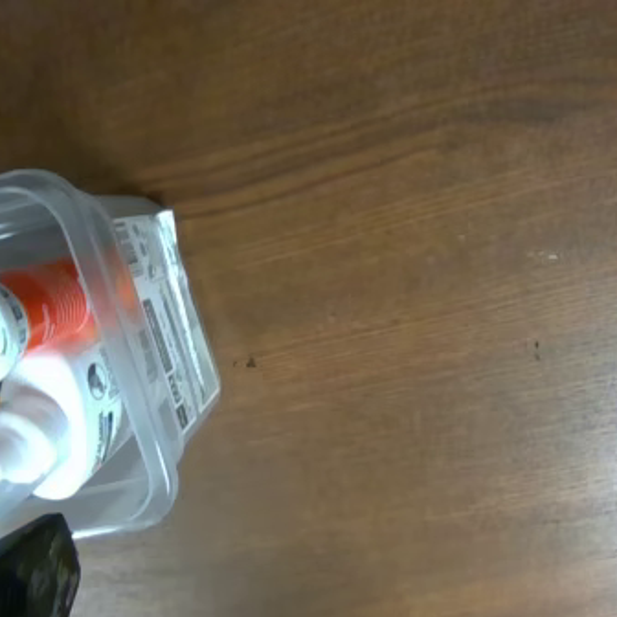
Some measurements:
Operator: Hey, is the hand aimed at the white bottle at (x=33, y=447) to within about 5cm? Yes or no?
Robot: no
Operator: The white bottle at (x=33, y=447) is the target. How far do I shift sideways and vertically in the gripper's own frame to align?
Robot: 10.5cm left / 4.7cm down.
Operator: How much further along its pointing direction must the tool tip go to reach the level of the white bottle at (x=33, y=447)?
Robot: 9.1cm forward.
